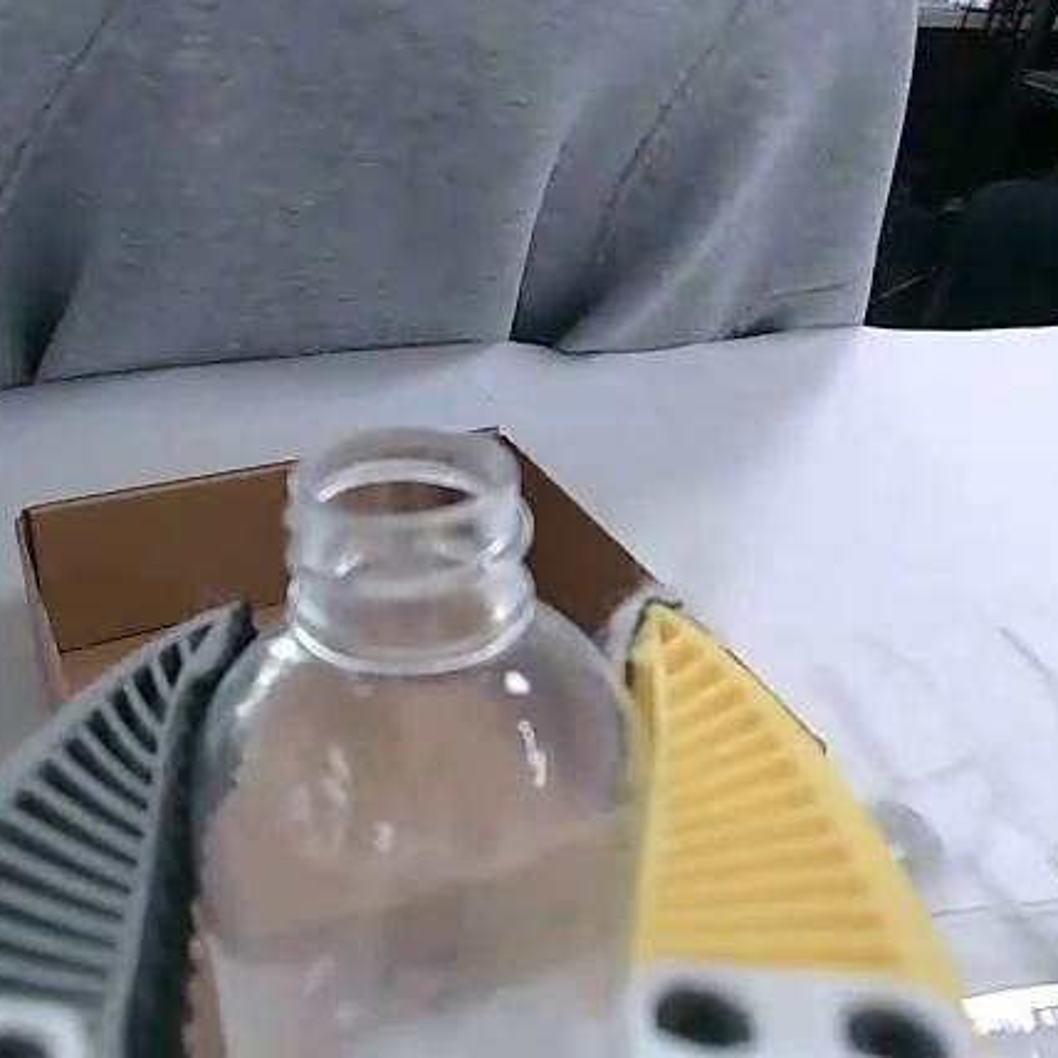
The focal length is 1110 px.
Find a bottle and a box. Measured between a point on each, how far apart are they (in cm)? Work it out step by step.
Bottle: at (418, 779), depth ≈ 9.5 cm
Box: at (90, 574), depth ≈ 34.5 cm
Gap across the image ≈ 9.3 cm
Depth gap = 34.5 − 9.5 = 25.0 cm
Distance = √(gap across the image² + depth gap²) = √(9.3² + 25.0²) = 26.7 cm
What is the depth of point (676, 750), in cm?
10.1
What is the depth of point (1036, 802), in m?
0.300
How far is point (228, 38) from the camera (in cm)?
39.8
